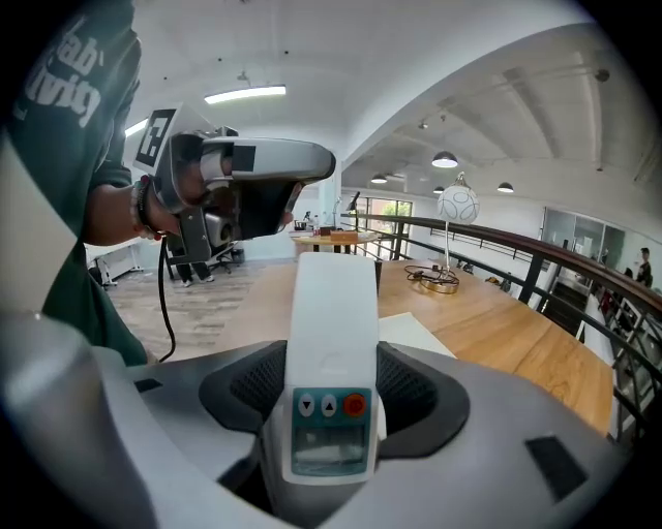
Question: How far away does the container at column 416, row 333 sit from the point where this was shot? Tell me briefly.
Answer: The distance between the lens and the container at column 416, row 333 is 0.235 m.

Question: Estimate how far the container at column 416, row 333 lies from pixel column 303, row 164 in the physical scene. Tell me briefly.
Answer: The distance from pixel column 303, row 164 to the container at column 416, row 333 is 0.282 m.

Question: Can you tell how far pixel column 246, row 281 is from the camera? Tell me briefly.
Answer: Relative to the camera, pixel column 246, row 281 sits at a depth of 2.236 m.

